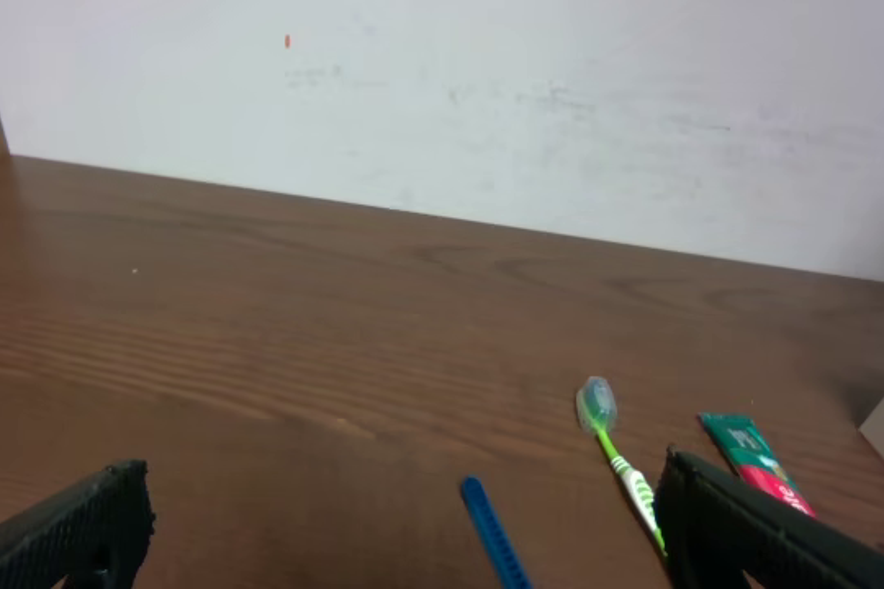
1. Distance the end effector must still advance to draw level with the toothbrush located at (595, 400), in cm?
Approx. 20.8 cm.
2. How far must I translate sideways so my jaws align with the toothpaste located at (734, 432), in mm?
About 223 mm to the right, I think.
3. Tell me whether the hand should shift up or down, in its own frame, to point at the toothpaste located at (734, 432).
To aim directly at the toothpaste located at (734, 432), the end effector must shift, in its own frame, down.
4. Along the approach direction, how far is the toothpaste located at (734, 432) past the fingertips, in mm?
About 200 mm.
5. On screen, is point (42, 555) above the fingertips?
No.
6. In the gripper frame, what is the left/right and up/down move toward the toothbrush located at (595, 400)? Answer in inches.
Move 5.1 in to the right and 5.5 in down.
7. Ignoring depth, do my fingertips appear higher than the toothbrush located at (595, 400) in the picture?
No.
